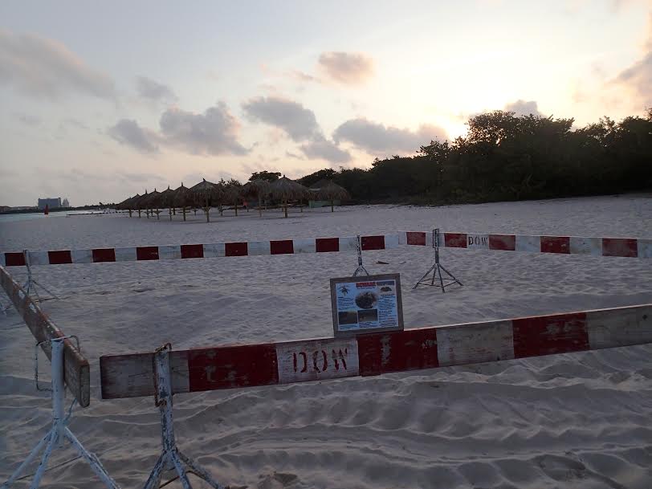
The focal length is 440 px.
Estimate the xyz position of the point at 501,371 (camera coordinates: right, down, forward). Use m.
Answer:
(1.37, 0.99, 3.42)

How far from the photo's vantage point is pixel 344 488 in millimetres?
2178

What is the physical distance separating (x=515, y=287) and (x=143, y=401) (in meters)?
4.92

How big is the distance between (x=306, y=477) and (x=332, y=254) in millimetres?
7757

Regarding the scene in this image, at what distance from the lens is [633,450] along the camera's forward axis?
2.36 m

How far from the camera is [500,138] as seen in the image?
34594mm

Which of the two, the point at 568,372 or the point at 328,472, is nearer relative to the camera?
the point at 328,472

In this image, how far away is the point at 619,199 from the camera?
81.0ft

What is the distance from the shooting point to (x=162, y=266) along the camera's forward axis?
9414 mm

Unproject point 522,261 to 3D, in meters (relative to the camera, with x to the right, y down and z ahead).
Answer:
(3.51, 0.30, 7.84)

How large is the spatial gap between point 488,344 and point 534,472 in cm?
75

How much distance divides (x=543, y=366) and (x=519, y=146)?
105 feet

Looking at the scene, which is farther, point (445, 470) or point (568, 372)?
point (568, 372)

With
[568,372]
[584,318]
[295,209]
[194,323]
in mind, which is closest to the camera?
[584,318]

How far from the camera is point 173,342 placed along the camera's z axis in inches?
178

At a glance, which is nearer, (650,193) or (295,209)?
(650,193)

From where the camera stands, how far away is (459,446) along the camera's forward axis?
2475 mm

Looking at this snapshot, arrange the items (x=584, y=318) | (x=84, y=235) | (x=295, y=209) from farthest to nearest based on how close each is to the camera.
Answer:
(x=295, y=209) > (x=84, y=235) > (x=584, y=318)

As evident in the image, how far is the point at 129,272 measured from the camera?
8750mm

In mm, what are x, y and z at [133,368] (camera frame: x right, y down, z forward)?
(-799, 514, 1821)

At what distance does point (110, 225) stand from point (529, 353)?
33.2 meters

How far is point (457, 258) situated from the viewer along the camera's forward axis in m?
8.71

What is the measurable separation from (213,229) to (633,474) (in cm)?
2022
